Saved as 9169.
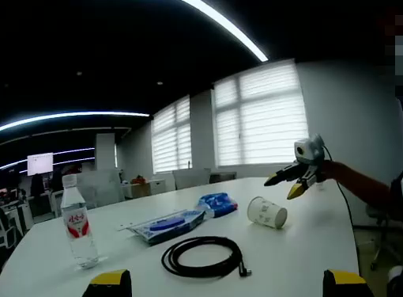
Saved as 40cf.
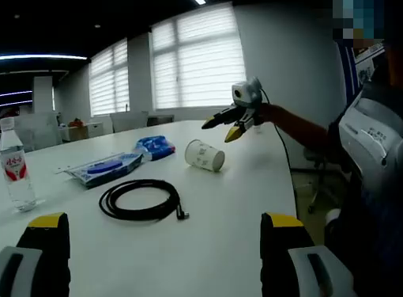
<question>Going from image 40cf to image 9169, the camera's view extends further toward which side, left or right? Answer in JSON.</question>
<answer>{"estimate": "left"}</answer>
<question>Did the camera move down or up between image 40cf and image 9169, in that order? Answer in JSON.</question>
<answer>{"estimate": "up"}</answer>
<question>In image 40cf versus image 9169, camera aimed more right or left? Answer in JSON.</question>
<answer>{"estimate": "right"}</answer>
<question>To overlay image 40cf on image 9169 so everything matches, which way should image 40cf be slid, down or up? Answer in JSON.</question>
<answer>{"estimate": "down"}</answer>
